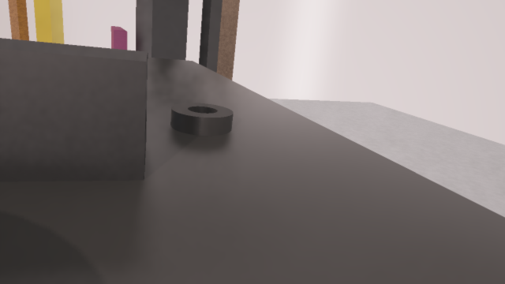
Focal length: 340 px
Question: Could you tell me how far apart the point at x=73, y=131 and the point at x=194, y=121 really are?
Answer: 13.8 cm

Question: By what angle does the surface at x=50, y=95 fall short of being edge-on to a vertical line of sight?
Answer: 0 degrees

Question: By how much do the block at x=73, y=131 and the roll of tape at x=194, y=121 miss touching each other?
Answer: 5.1 cm

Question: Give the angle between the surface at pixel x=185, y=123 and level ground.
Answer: 90 degrees

